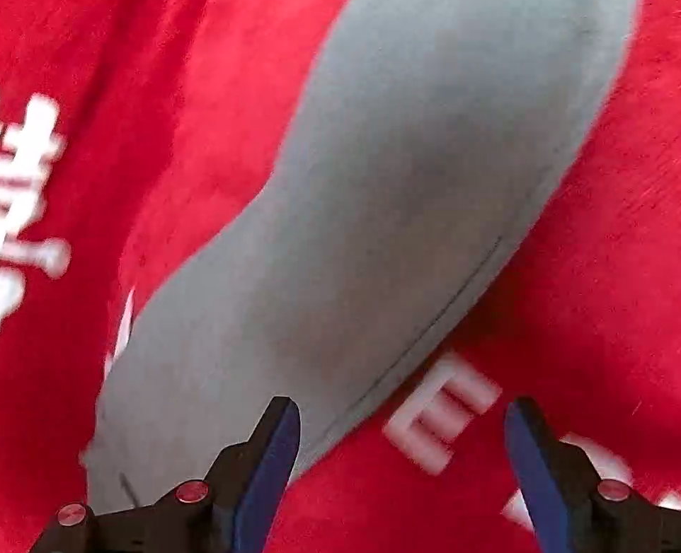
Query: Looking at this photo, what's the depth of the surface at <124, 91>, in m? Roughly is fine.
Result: Roughly 0.29 m from the viewpoint.
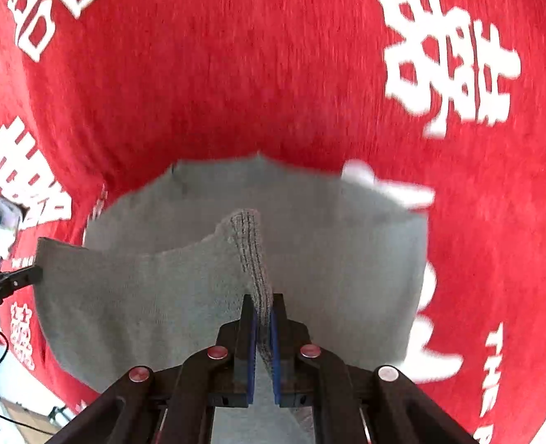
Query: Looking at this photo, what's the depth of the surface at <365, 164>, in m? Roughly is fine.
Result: Roughly 0.30 m from the viewpoint.
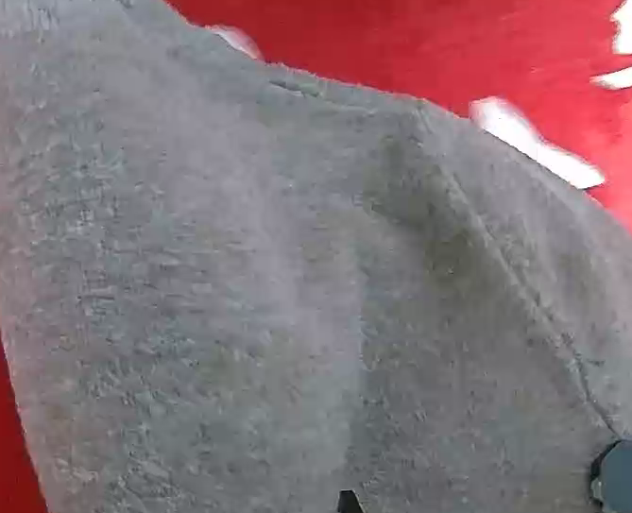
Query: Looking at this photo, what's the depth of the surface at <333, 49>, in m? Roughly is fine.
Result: Roughly 0.27 m from the viewpoint.
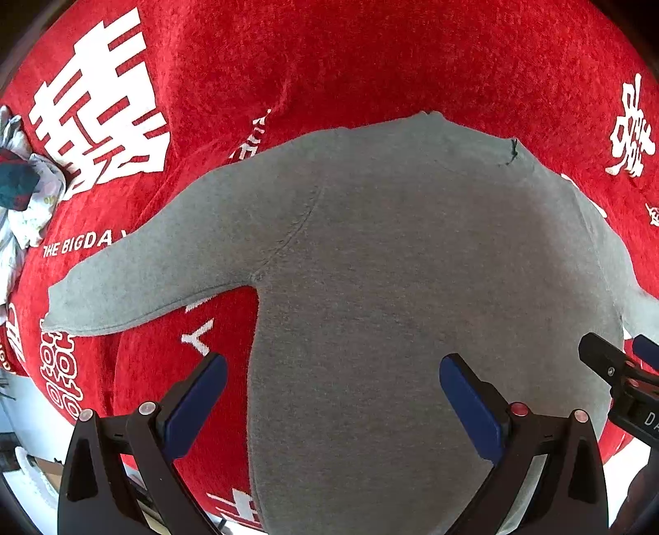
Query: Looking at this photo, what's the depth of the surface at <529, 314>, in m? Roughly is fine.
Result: Roughly 0.15 m from the viewpoint.
